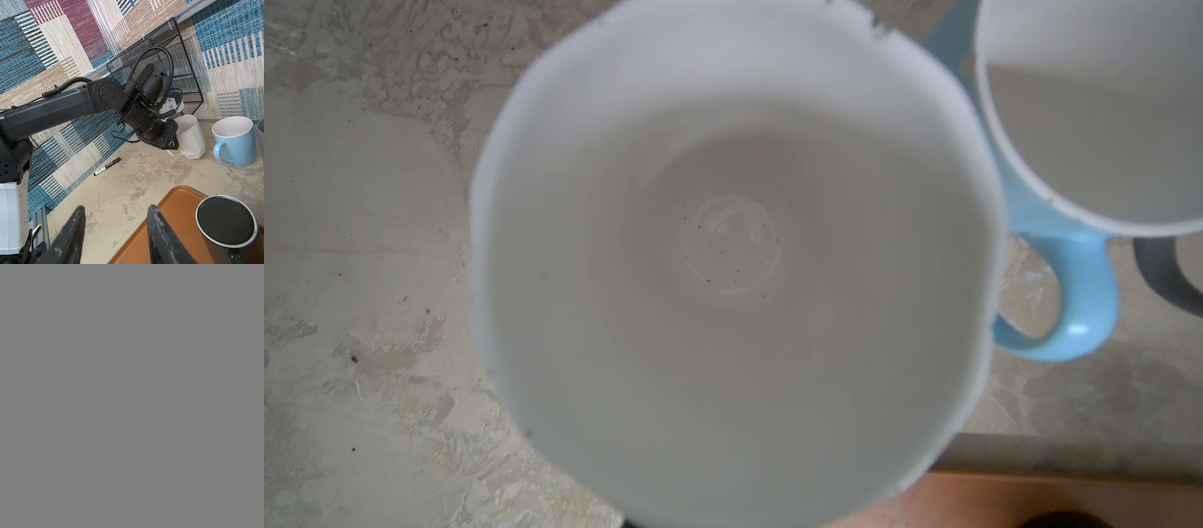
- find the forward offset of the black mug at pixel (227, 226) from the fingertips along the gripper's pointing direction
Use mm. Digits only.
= 74
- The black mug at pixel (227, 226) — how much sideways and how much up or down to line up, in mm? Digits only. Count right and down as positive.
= [+168, +133]
